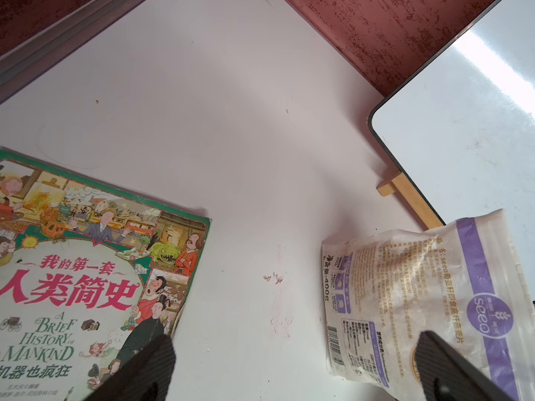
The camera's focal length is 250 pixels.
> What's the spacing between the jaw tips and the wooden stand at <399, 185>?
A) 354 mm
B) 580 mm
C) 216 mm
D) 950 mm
A
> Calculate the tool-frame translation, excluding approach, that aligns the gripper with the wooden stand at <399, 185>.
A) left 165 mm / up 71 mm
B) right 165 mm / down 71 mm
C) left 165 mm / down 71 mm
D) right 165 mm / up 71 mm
B
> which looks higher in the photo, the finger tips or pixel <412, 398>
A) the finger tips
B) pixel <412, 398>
A
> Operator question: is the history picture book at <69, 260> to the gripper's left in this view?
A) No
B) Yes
B
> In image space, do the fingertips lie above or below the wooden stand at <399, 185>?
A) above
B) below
B
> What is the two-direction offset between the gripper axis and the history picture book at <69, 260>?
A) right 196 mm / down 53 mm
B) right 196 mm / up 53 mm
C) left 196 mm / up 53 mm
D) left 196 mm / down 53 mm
D
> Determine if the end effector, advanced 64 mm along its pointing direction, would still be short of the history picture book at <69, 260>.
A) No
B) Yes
B
